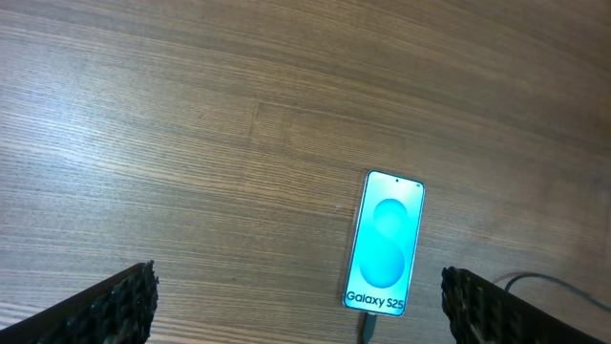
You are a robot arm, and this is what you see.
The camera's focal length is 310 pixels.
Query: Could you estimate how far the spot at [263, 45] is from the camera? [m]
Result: 0.332 m
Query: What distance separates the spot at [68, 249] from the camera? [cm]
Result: 27.1 cm
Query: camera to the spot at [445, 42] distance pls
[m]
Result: 0.384 m
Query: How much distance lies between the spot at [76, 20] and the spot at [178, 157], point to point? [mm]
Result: 162 mm
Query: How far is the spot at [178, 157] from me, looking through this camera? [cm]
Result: 30.0 cm
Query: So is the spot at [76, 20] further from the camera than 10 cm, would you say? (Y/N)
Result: Y
